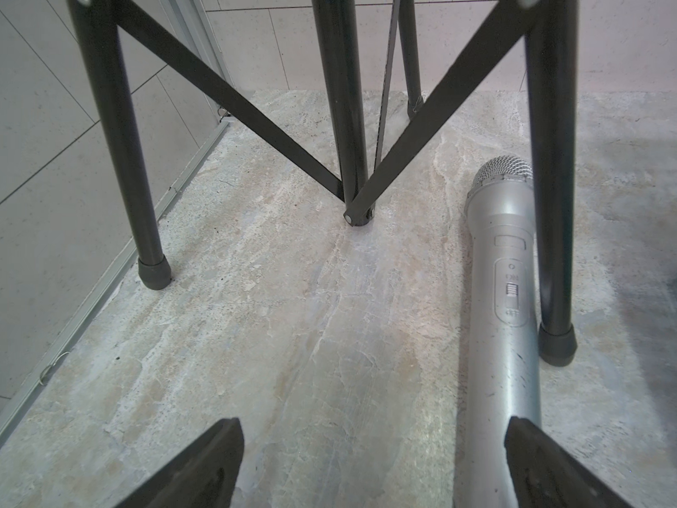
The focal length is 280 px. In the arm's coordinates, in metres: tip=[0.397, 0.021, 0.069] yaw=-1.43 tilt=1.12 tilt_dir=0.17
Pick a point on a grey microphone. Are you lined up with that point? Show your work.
Grey microphone: at (505, 307)
Spot straight below the gripper: (383, 448)
Gap right in the picture: about 0.065 m
Gap up in the picture: about 0.053 m
Picture right, in the arm's axes = (cos(yaw), sin(yaw)) = (cos(-1.43), sin(-1.43)) = (0.140, -0.990)
Picture up, in the arm's axes = (-sin(yaw), cos(yaw)) = (0.990, 0.140)
Move = gap right * picture right + gap up * picture up = 0.065 * (0.140, -0.990) + 0.053 * (0.990, 0.140) = (0.062, -0.057) m
New position = tip + move = (0.397, 0.021) + (0.062, -0.057) = (0.459, -0.036) m
Length of the move = sqrt(0.062^2 + (-0.057)^2) = 0.084 m
Lined up (within 0.02 m)? 0.084 >= 0.02, so no
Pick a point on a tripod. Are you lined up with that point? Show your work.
Tripod: at (353, 132)
Spot straight below the gripper: (383, 448)
Gap right in the picture: about -0.012 m
Gap up in the picture: about 0.135 m
Picture right, in the arm's axes = (cos(yaw), sin(yaw)) = (cos(-1.43), sin(-1.43)) = (0.140, -0.990)
Picture up, in the arm's axes = (-sin(yaw), cos(yaw)) = (0.990, 0.140)
Move = gap right * picture right + gap up * picture up = -0.012 * (0.140, -0.990) + 0.135 * (0.990, 0.140) = (0.132, 0.031) m
New position = tip + move = (0.397, 0.021) + (0.132, 0.031) = (0.529, 0.052) m
Length of the move = sqrt(0.132^2 + 0.031^2) = 0.136 m
Lined up (within 0.02 m)? 0.136 >= 0.02, so no
